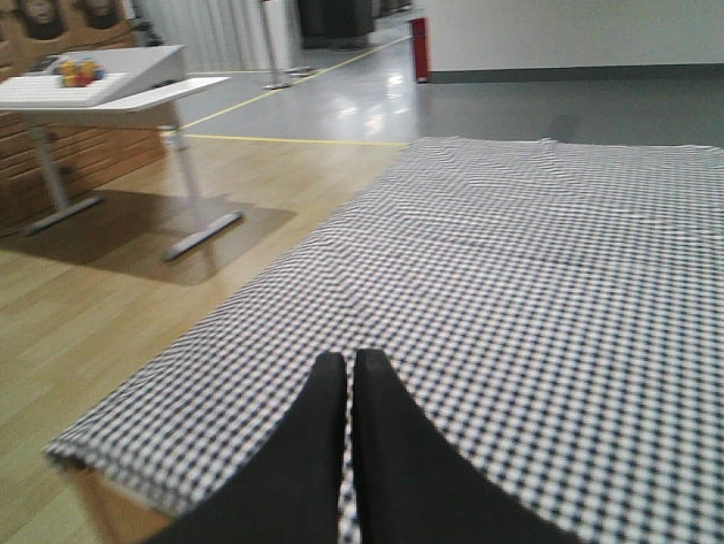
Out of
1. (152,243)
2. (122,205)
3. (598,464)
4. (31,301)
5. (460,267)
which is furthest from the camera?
(122,205)

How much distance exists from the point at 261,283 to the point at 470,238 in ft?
1.454

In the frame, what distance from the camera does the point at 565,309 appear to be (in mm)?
926

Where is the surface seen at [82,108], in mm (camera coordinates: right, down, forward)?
(-1082, -632, 2168)

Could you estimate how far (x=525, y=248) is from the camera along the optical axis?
1121 millimetres

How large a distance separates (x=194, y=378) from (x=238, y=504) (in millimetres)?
859

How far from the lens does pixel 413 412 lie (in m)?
0.105

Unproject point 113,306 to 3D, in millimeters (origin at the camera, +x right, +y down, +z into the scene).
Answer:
(-984, 136, 2248)

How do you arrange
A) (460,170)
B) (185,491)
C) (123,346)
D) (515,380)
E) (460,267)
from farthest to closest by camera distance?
(123,346) > (460,170) > (460,267) > (515,380) > (185,491)

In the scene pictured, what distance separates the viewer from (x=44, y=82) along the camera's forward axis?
2.538 meters

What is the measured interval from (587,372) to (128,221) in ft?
9.192

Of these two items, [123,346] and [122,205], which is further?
[122,205]

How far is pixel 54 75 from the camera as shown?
2.564 meters

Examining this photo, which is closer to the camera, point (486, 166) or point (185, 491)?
point (185, 491)

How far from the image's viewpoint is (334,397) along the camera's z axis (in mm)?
112

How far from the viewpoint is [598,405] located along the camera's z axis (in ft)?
2.401

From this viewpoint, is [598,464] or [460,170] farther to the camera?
[460,170]

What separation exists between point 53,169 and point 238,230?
129.0 centimetres

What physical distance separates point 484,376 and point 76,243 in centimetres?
267.2

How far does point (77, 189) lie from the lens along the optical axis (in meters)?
3.495

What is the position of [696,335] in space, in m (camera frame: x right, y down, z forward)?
(0.480, 0.090, 0.836)

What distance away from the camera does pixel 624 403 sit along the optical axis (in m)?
0.732

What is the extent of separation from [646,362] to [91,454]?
0.785m
